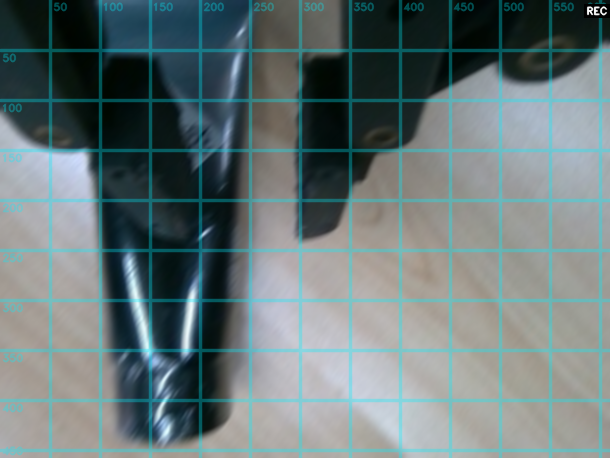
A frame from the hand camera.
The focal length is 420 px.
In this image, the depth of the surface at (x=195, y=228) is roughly 12.3 cm.
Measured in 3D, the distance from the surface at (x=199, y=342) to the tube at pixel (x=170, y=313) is 1.2 cm.
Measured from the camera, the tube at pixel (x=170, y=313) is 12.1 cm away.
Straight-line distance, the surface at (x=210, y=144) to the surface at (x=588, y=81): 13.4 cm.
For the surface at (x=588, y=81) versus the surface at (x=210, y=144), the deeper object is the surface at (x=588, y=81).
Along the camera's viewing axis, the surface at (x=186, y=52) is 12.7 cm out.
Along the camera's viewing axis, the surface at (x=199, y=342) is 12.3 cm out.
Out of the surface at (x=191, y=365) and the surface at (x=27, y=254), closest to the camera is the surface at (x=191, y=365).
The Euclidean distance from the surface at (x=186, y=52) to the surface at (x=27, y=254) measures 9.4 cm.
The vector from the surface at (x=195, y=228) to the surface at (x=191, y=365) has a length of 4.1 cm.
